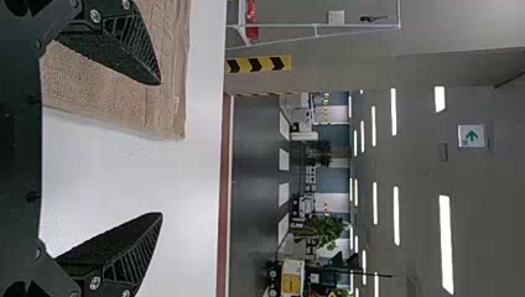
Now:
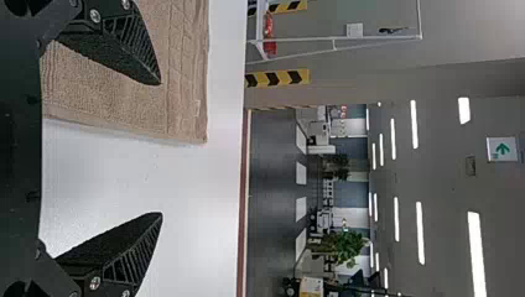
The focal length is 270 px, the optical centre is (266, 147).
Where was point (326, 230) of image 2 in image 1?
[308, 215]
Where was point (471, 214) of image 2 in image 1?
[442, 198]
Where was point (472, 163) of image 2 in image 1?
[445, 150]
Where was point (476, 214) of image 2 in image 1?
[446, 198]
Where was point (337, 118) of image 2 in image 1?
[320, 104]
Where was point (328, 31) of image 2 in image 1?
[311, 18]
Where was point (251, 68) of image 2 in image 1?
[234, 53]
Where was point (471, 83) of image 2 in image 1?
[446, 73]
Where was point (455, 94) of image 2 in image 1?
[430, 83]
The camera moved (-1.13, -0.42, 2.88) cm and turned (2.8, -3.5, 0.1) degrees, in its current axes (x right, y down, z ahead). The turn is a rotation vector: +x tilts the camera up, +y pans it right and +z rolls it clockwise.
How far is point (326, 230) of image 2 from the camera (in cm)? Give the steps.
In image 1: (308, 215)
Lens distortion: small
Without the rotation = (308, 215) rotated by (-2.8, 3.5, -0.1) degrees = (326, 230)
Disparity in x = 326 - 326 = 0 px, too small to triangulate
Depth by eye ~ 940.3 cm
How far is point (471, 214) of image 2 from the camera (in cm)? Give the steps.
In image 1: (442, 198)
Lens distortion: small
Without the rotation = (442, 198) rotated by (-2.8, 3.5, -0.1) degrees = (469, 214)
Disparity in x = 469 - 471 = -2 px, too small to triangulate
Depth by eye ~ 345.5 cm
